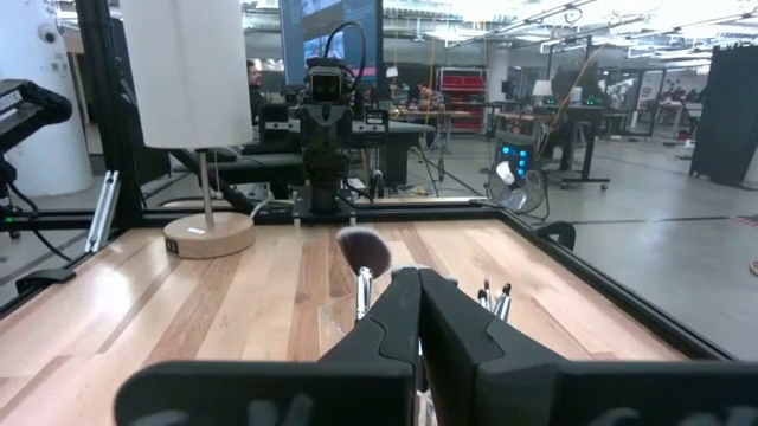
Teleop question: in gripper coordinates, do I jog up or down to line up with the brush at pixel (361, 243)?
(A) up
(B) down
(B)
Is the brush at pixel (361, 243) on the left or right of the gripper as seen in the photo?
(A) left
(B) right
(A)
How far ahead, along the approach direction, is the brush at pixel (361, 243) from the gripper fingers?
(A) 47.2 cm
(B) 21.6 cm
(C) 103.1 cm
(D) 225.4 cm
(B)
